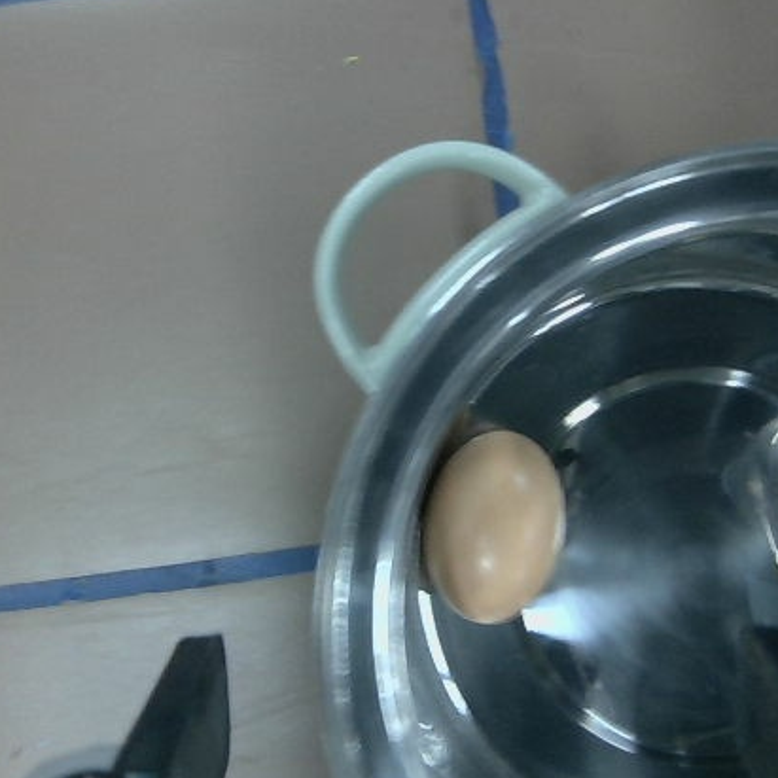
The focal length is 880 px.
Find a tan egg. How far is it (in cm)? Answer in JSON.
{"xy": [493, 513], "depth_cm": 28.3}
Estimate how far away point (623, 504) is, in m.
0.338
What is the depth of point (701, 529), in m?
0.337
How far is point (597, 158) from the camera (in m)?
0.391
